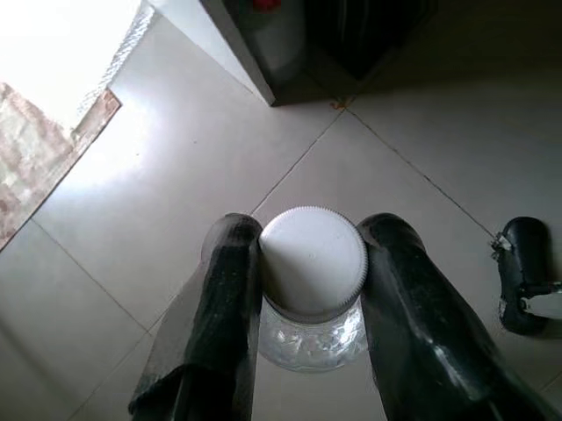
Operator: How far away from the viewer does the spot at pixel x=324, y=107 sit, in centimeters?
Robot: approximately 64.5 cm
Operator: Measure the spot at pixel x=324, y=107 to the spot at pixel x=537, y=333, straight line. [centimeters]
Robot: approximately 53.7 cm
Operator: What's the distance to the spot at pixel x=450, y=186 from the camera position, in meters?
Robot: approximately 0.621 m
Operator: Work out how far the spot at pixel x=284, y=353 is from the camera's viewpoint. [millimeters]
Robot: approximately 108 mm
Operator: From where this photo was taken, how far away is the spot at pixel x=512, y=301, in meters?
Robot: approximately 0.575 m
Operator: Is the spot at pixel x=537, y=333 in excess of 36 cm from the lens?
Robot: yep
